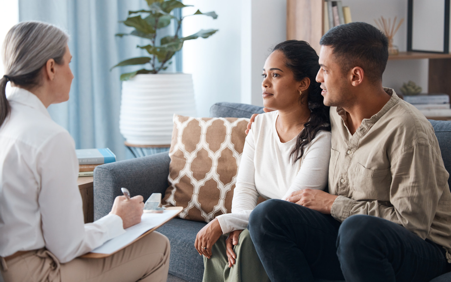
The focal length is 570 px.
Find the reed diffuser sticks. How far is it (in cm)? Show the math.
Position in the image: (389, 31)
Opposite edges: (381, 15), (395, 54)
Apparent size = sqrt((395 - 381)^2 + (54 - 15)^2) = 41 px
Actual size ≈ 21.3 cm
Distance = focal length * actual size / apparent size = 570 * 21.3 / 41 = 296.1 cm
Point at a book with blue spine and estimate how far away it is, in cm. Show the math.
Position in the image: (95, 156)
Opposite edges: (76, 156), (115, 156)
Apparent size = 115 - 76 = 39 px
Actual size ≈ 15.6 cm
Distance = focal length * actual size / apparent size = 570 * 15.6 / 39 = 228.0 cm
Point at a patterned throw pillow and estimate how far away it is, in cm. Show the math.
Position in the image: (204, 165)
Opposite edges: (192, 219), (214, 118)
Apparent size = sqrt((214 - 192)^2 + (219 - 118)^2) = 103 px
Actual size ≈ 39.7 cm
Distance = focal length * actual size / apparent size = 570 * 39.7 / 103 = 219.7 cm
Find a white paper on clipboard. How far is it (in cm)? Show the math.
Position in the image: (135, 231)
Opposite edges: (91, 252), (177, 209)
Apparent size = sqrt((177 - 91)^2 + (252 - 209)^2) = 96 px
Actual size ≈ 27.6 cm
Distance = focal length * actual size / apparent size = 570 * 27.6 / 96 = 163.9 cm
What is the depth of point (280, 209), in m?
1.73
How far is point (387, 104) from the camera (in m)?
1.71
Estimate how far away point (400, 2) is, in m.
3.03
